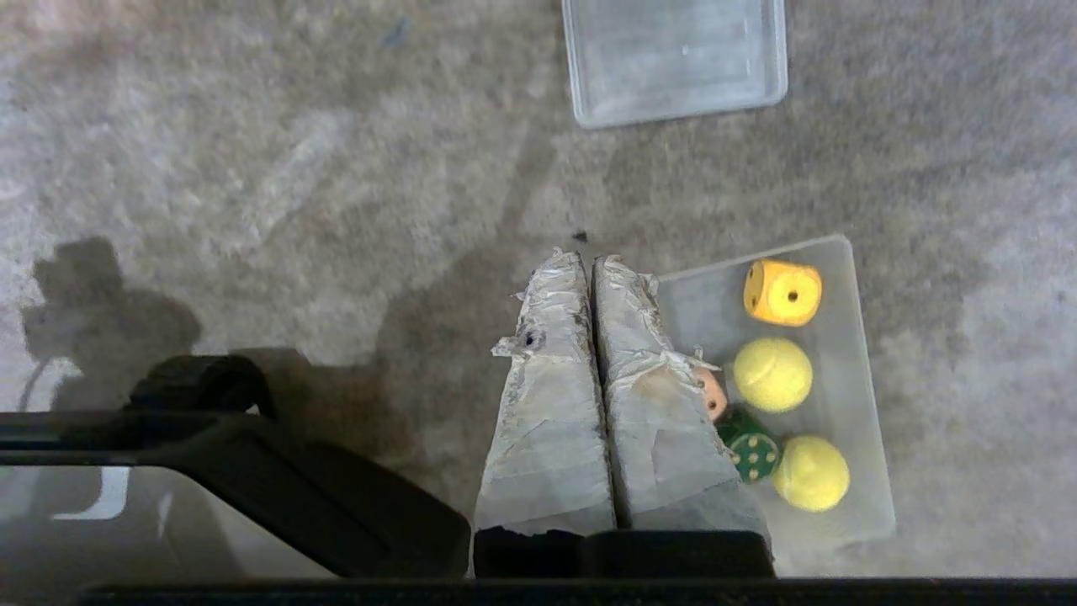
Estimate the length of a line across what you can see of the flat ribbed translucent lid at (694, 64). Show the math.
Actual size ≈ 19.1 cm
Endpoints: (569, 64), (787, 64)
Size in pixels = 787 − 569 = 218 px
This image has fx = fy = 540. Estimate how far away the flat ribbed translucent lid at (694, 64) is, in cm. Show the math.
Depth = focal length × actual size / size in pixels = 540 × 19.1 / 218 = 47.3 cm
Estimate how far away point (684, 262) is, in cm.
50.5
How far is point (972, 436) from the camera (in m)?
0.526
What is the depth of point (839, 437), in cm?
48.3
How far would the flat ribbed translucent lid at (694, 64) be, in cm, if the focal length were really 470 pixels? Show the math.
Depth = focal length × actual size / size in pixels = 470 × 19.1 / 218 = 41.2 cm
